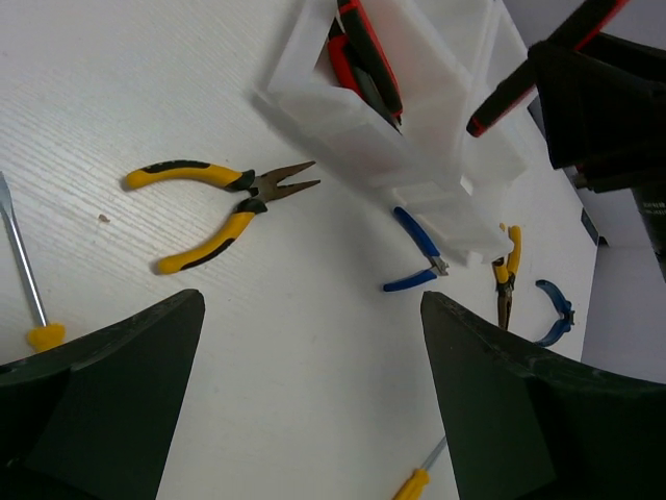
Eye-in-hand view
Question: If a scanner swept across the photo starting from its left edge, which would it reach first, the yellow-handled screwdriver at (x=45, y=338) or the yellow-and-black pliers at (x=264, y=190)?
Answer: The yellow-handled screwdriver

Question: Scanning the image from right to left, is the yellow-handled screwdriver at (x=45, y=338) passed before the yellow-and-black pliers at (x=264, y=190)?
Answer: No

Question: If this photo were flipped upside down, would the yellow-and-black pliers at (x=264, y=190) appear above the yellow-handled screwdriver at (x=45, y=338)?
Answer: No

